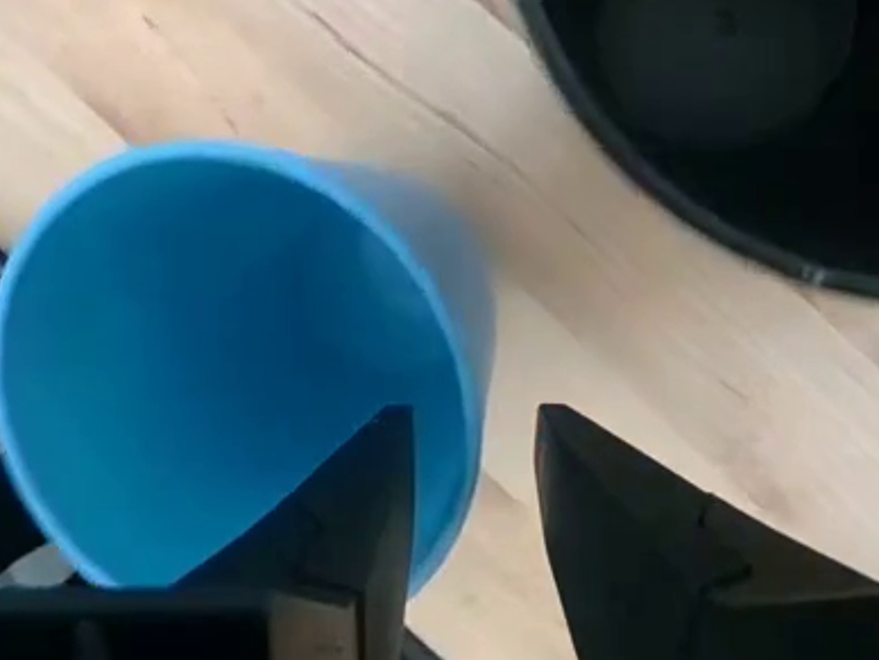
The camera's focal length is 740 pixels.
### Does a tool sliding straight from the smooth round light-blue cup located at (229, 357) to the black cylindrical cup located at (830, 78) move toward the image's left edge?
no

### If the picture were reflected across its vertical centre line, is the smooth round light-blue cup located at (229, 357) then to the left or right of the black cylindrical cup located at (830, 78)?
right

